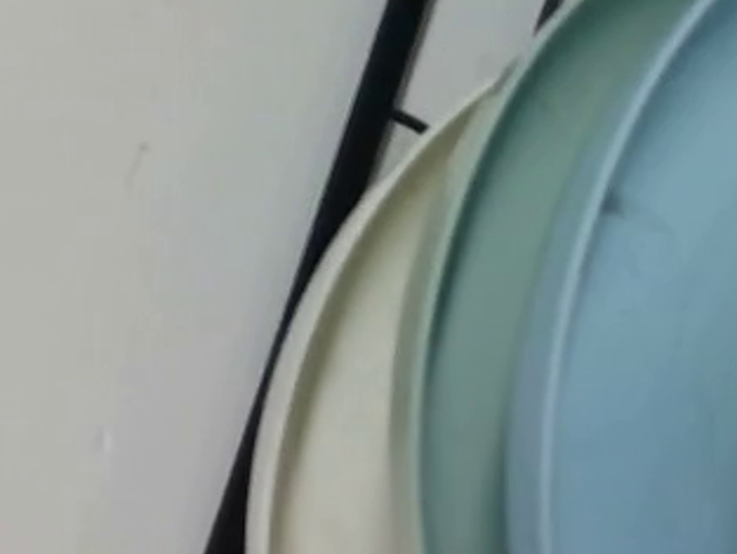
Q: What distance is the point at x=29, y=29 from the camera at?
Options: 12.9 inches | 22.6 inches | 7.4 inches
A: 12.9 inches
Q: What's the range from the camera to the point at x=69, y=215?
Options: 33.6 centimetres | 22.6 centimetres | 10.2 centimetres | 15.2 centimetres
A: 33.6 centimetres
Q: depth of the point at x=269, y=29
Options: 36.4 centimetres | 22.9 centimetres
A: 36.4 centimetres
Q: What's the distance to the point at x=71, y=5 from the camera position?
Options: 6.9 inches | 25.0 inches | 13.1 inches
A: 13.1 inches
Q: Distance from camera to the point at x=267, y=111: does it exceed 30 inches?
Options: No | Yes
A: No
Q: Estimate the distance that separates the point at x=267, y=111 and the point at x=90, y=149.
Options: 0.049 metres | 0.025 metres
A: 0.049 metres
